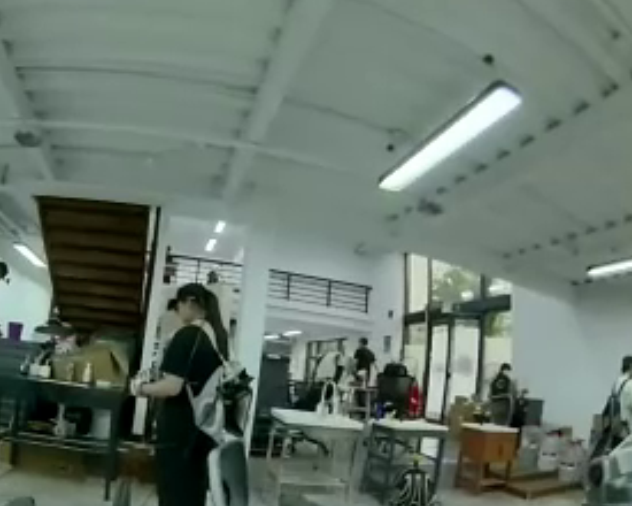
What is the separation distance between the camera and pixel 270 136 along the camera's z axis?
274.9 cm

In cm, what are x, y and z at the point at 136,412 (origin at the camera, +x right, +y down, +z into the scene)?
(-153.1, 143.7, 259.4)

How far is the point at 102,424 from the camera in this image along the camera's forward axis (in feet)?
7.693

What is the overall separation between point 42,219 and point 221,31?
2809 mm

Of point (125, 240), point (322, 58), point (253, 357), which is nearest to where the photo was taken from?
point (322, 58)

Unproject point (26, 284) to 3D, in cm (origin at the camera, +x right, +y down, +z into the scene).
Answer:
(-416.4, 27.5, 389.0)

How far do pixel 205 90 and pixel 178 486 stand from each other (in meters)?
2.428

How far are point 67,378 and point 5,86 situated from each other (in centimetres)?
227.4

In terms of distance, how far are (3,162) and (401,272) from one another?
5427 millimetres

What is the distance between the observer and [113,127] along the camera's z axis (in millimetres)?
2041

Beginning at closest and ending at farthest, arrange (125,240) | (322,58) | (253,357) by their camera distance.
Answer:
(322,58), (253,357), (125,240)

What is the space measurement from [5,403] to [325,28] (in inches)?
140.06

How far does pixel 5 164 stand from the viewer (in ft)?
8.040

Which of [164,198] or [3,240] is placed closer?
[164,198]

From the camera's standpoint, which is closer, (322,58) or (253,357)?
(322,58)

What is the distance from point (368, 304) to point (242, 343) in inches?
117.66

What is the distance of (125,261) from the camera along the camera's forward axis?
3.675m

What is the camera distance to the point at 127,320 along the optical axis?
4.145 meters

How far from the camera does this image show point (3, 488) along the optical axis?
51.65 inches

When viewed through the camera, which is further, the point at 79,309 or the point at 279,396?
the point at 79,309

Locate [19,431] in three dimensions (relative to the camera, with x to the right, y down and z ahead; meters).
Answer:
(-2.293, 1.411, 1.813)

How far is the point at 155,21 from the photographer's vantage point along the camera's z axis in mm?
1646

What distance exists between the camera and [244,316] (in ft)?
9.964
